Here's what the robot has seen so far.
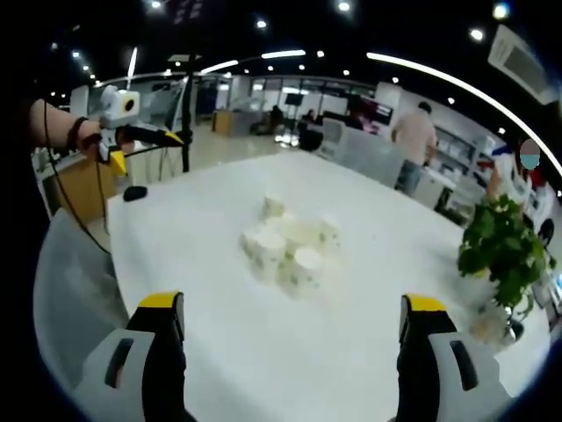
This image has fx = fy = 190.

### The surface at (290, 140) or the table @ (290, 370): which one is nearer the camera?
The table @ (290, 370).

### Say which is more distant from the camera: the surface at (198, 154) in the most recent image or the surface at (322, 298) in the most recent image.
The surface at (198, 154) in the most recent image.

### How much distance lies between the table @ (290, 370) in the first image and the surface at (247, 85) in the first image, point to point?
6.60 meters.

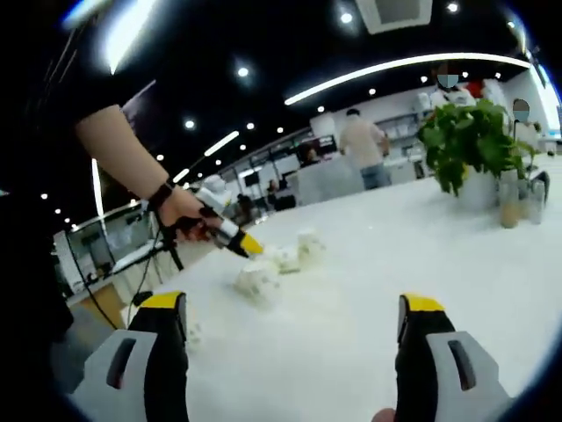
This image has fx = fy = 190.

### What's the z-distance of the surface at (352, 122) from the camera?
2.21 meters.

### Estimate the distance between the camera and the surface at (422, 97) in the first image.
3.26 meters.

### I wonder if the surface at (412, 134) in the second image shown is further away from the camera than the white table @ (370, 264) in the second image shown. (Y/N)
Y.

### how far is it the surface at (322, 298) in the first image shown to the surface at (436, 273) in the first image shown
0.39 meters.

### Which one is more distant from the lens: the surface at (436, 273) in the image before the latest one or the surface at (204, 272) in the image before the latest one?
The surface at (436, 273) in the image before the latest one.

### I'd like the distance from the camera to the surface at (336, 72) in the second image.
2.93 meters.

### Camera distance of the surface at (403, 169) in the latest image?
2.35 meters.

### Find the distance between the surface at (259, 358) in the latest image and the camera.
0.20 meters.

